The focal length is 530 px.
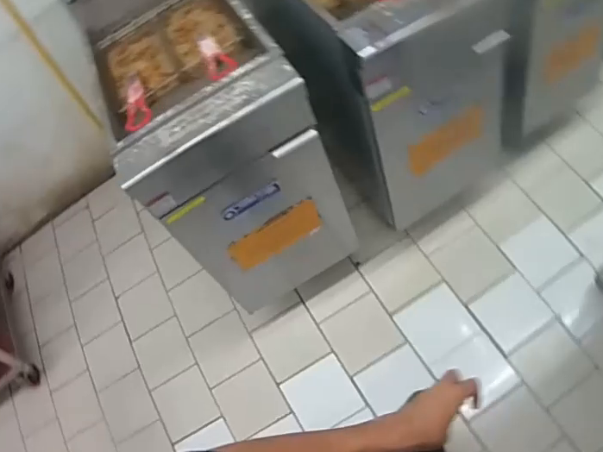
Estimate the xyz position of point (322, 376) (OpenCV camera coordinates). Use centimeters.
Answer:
(5.1, 42.3, 145.6)

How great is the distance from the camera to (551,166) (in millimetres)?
1538

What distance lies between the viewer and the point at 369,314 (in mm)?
1509

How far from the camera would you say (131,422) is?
4.965ft

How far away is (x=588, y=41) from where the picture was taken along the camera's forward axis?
128.3 centimetres

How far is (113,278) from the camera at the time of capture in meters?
1.787

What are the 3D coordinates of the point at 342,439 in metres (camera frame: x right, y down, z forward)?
(0.038, 0.222, 0.522)

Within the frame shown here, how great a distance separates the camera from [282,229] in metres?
1.228

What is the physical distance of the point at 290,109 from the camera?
3.290ft

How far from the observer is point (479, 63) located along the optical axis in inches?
43.97

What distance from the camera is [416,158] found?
1.275m

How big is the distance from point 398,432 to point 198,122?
0.636m

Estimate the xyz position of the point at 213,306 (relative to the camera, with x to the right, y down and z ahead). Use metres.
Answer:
(-0.284, 0.253, 1.671)
